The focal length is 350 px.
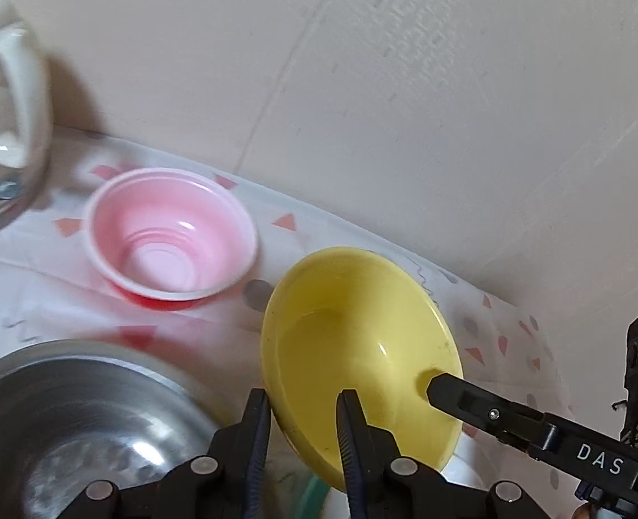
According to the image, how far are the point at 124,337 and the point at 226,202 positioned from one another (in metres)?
0.121

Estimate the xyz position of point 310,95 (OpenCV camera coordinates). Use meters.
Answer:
(-0.006, -0.156, 0.303)

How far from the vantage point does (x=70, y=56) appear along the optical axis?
8.80 inches

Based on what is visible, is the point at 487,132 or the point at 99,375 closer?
the point at 99,375

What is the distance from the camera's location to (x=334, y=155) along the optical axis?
0.356 m

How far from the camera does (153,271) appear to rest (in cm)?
23.8

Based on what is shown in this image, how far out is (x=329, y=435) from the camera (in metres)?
0.146

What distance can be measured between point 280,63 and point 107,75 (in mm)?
163

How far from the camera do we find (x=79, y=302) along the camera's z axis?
7.54 inches

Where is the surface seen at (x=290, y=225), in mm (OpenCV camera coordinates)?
(-28, -34, 344)

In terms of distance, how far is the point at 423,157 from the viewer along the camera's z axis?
35.9cm

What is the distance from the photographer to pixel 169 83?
0.899 ft

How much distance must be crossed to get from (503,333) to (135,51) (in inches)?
21.77

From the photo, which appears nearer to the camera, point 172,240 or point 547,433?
point 547,433

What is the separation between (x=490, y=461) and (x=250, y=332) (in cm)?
27.4

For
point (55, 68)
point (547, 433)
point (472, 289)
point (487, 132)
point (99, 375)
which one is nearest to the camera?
point (547, 433)

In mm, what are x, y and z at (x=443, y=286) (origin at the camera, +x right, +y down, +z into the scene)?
(160, 32, 424)

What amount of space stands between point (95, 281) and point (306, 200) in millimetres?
249

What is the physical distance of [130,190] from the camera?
0.727ft

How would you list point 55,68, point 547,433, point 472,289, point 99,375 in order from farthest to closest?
1. point 472,289
2. point 55,68
3. point 99,375
4. point 547,433

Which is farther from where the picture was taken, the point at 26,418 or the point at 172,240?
the point at 172,240

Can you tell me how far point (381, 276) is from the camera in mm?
182
